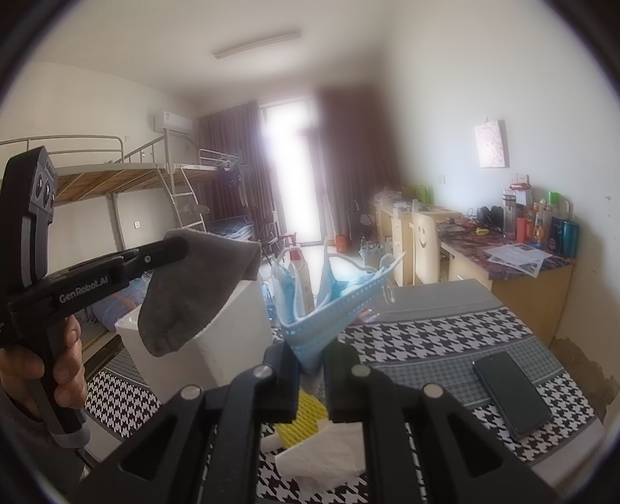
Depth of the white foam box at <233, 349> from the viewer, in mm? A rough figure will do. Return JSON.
{"value_mm": 263}
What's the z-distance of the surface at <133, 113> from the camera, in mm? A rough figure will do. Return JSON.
{"value_mm": 2018}
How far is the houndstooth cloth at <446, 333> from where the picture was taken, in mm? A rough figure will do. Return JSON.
{"value_mm": 388}
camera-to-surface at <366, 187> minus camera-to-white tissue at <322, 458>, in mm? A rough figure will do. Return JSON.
{"value_mm": 3437}
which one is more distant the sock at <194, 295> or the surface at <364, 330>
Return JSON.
{"value": "surface at <364, 330>"}
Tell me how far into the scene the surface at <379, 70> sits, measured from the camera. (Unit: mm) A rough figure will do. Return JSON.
{"value_mm": 2860}
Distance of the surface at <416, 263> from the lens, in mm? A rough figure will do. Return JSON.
{"value_mm": 1386}
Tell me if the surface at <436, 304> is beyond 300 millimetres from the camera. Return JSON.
{"value": true}
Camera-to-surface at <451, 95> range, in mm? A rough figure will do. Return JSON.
{"value_mm": 1283}
